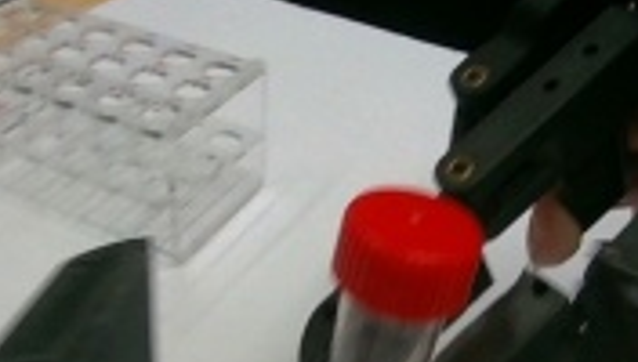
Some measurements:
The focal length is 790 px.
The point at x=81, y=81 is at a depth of 14.4 inches.
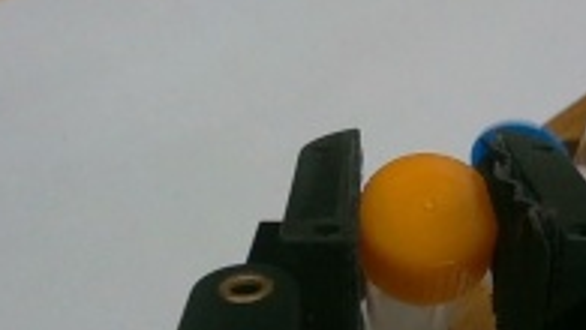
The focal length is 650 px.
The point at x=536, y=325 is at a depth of 2.9 inches.
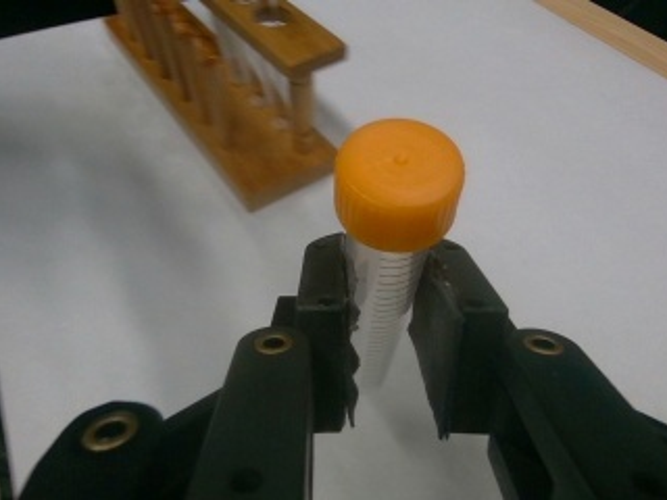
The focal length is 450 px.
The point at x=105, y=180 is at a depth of 11.1 inches.
